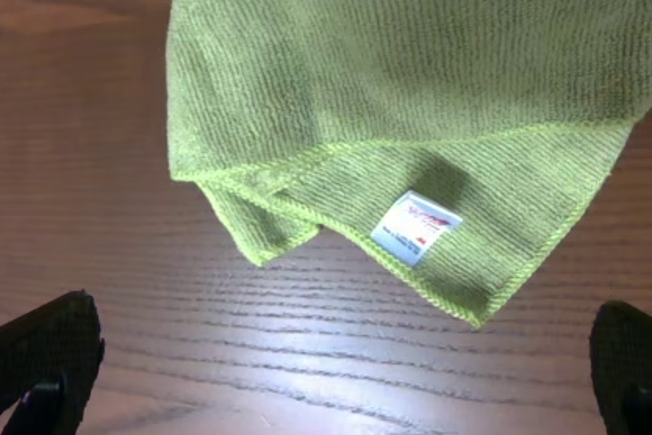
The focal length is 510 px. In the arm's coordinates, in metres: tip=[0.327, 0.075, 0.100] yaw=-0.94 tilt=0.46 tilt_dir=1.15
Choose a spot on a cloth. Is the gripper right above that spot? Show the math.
Cloth: pixel (424, 60)
Where the gripper would land: (408, 234)
Error right in the image ≈ 0.010 m
Error up in the image ≈ 0.060 m
Image right, in the arm's axes = (cos(yaw), sin(yaw)) = (cos(-0.94), sin(-0.94)) = (0.590, -0.808)
Image up, in the arm's axes = (-sin(yaw), cos(yaw)) = (0.808, 0.590)
Move = error right × image right + error up × image up = 0.010 × (0.590, -0.808) + 0.060 × (0.808, 0.590) = (0.054, 0.027) m
Target = tip + move = (0.327, 0.075) + (0.054, 0.027) = (0.381, 0.102) m
Distance to move = √(0.054² + 0.027²) = 0.060 m
Lined up (within 0.02 m)? 0.060 ≥ 0.02, so no
